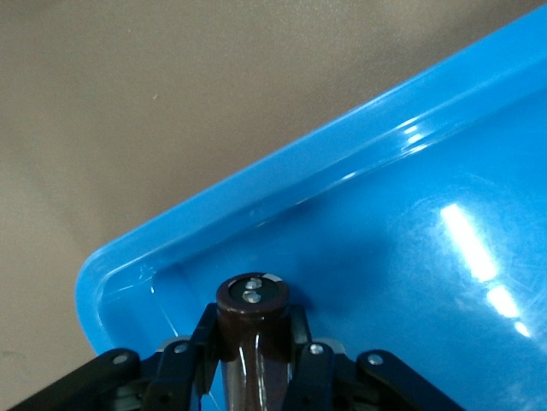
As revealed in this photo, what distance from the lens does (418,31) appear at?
0.13m

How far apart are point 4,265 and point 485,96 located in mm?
276

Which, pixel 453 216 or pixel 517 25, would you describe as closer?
pixel 517 25

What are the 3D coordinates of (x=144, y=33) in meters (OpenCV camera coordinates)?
(-0.062, -0.082, 0.155)

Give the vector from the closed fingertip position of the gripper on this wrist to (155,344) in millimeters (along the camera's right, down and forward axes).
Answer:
(-55, 10, 13)

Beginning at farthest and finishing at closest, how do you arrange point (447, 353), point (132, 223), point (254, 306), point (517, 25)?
point (132, 223) → point (447, 353) → point (254, 306) → point (517, 25)

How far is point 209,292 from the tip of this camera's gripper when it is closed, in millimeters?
32

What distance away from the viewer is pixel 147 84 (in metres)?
0.16

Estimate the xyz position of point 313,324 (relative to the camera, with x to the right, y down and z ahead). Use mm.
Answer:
(18, 57, 163)

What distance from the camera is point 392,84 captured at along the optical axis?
13.4cm

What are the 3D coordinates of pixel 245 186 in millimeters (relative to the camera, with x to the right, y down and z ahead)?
(-11, -9, 124)

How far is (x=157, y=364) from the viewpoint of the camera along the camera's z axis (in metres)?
0.12

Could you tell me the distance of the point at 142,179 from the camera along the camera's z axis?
0.17m

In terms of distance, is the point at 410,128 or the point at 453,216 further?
the point at 453,216

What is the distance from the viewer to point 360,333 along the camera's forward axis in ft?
0.52

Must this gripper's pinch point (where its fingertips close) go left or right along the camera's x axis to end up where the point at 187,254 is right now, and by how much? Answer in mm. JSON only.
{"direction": "left", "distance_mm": 35}

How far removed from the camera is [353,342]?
160mm

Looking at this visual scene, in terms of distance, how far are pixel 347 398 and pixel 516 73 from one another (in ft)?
0.37

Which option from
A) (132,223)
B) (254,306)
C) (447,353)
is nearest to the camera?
(254,306)

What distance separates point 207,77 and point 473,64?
0.11m

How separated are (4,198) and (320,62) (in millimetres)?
199

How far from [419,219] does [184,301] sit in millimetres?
124

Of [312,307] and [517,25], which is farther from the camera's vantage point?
[312,307]

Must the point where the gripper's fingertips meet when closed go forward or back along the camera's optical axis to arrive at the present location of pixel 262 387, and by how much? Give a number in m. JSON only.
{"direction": "back", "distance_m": 0.035}

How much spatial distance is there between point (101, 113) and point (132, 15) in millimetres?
49

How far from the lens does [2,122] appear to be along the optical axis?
0.19 m

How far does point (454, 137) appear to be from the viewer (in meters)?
0.13
